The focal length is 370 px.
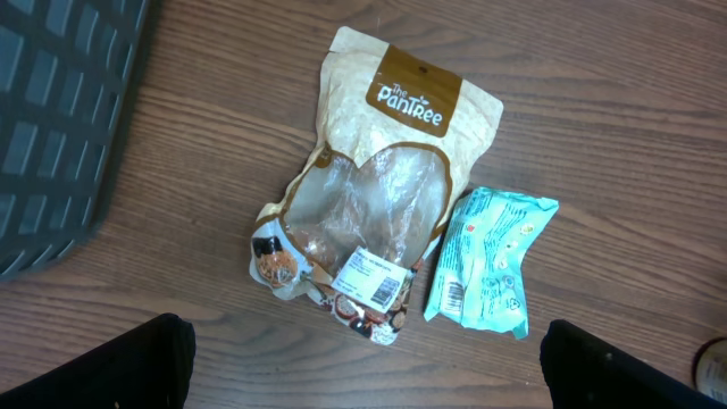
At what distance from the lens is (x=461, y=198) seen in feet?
1.042

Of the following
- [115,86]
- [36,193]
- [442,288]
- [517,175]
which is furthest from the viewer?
[517,175]

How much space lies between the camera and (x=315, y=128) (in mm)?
309

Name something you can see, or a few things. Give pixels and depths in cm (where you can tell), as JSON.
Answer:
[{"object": "teal packet", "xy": [491, 260], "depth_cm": 29.1}, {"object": "grey wire basket", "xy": [57, 114]}, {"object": "beige Pantree snack bag", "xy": [392, 170], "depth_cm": 28.0}]

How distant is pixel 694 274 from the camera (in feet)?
1.099

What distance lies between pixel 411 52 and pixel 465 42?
0.049 meters

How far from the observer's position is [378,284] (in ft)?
0.914

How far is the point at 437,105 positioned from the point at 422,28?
7.8cm

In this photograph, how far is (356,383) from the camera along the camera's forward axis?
0.308m

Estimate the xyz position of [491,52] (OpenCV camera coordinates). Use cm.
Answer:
(11.1, -13.4, 32.3)

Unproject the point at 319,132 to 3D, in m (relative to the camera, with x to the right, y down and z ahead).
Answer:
(-0.035, -0.057, 0.289)

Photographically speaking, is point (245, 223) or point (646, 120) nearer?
point (245, 223)

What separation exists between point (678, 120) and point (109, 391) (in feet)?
1.462

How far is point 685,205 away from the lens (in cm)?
33.6

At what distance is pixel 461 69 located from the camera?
0.320 metres

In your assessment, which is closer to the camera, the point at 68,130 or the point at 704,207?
the point at 68,130

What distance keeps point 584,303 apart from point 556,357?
0.933 ft

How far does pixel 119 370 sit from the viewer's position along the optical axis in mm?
71
